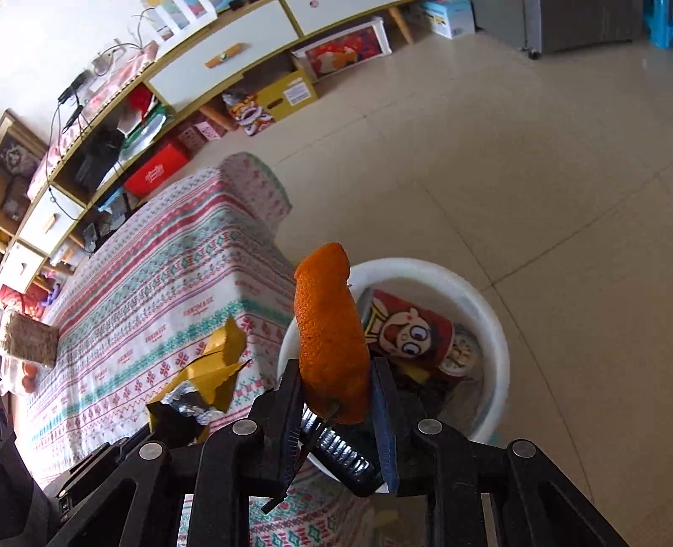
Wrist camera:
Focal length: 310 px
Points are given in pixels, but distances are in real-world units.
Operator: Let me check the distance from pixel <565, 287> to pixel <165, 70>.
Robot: 118.5 cm.
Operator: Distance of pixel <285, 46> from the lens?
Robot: 78.9 cm.
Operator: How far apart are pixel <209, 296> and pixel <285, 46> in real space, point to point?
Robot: 91.1 cm.
